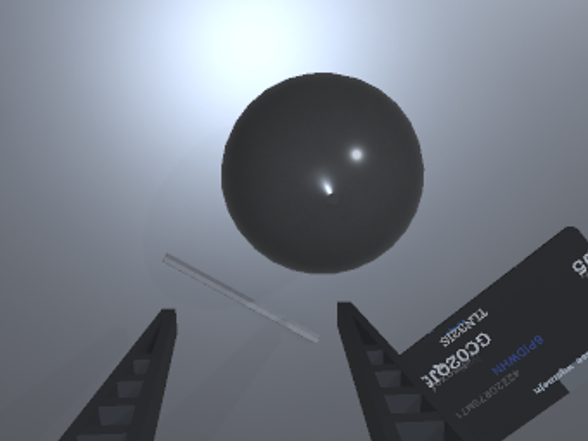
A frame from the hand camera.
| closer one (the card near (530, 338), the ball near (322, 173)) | the ball |
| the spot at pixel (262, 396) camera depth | 21 centimetres |
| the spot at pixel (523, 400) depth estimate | 22 centimetres |
